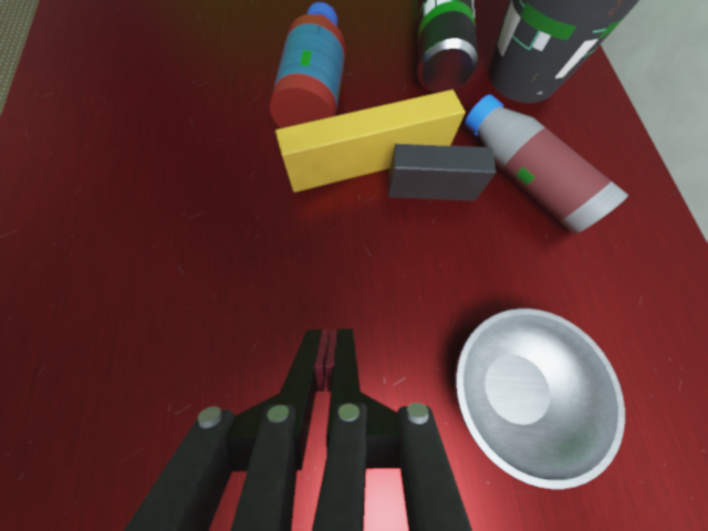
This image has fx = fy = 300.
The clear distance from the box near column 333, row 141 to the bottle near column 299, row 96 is 1.8 cm.
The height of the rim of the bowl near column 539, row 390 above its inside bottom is 2.6 cm.
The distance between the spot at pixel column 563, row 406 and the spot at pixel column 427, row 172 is 19.0 cm.
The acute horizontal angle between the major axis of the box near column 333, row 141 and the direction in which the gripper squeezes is 16°.
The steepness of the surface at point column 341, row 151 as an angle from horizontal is 90°.
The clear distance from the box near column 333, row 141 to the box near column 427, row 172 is 0.6 cm.
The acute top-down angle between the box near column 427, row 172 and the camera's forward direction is 90°.
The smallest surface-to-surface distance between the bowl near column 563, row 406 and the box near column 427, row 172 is 10.1 cm.
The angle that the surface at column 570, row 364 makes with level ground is 37°.
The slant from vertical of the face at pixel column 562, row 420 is 62°.
